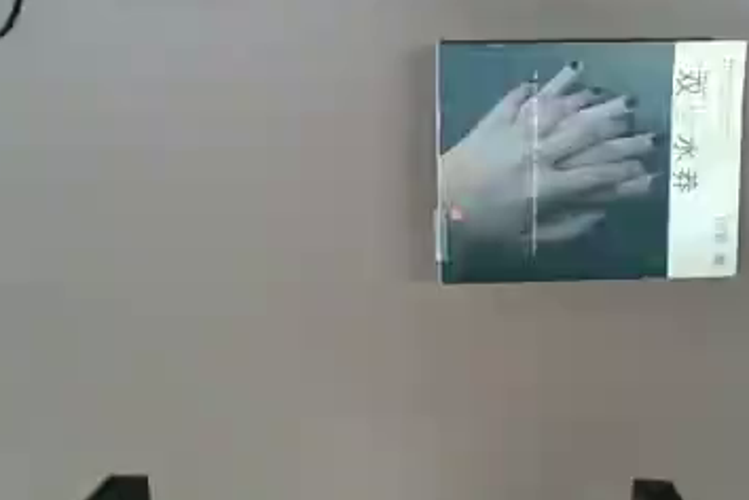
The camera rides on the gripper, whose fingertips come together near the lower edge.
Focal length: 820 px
Tell me the end-effector-frame translation to the book at 589,155. [millimeters] Number only. Positive means right and down and forward. -> (103, -46, 418)
